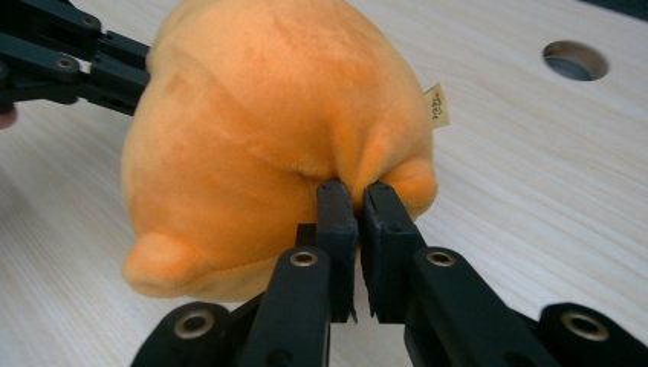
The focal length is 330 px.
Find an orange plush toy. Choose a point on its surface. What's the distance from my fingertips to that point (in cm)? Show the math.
Where the fingertips would meet: at (349, 209), depth ≈ 11.2 cm
Orange plush toy: at (281, 107), depth ≈ 10.9 cm
Forward = object depth - fingertip depth = 10.9 - 11.2 = -0.3 cm
Right of the fingertips ≈ -2.2 cm
Down from the fingertips ≈ -3.3 cm
Distance = √(forward² + right² + down²) = √((-0.3)² + (-2.2)² + (-3.3)²) = 4.0 cm
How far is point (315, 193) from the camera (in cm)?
10.2
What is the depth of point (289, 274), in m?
0.067
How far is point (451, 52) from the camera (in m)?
0.280
